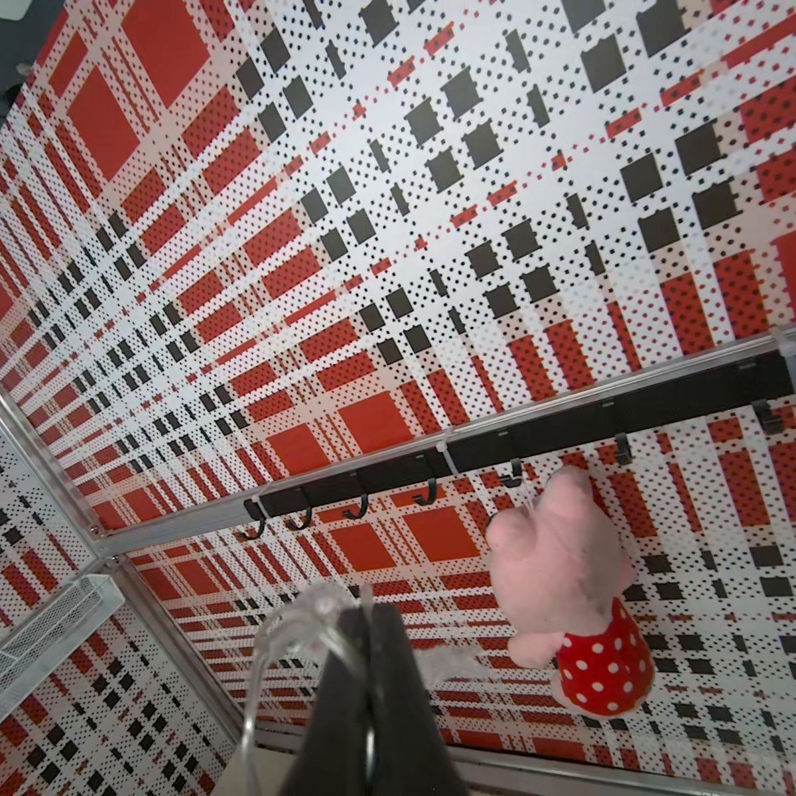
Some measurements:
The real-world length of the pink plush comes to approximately 18.1 cm.
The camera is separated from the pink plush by 34.0 cm.
